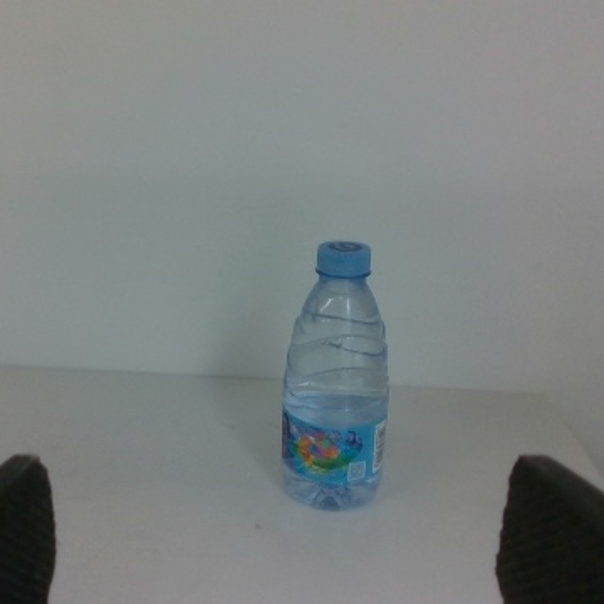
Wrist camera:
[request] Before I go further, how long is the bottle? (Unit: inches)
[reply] 6.6
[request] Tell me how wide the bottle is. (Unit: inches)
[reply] 2.4
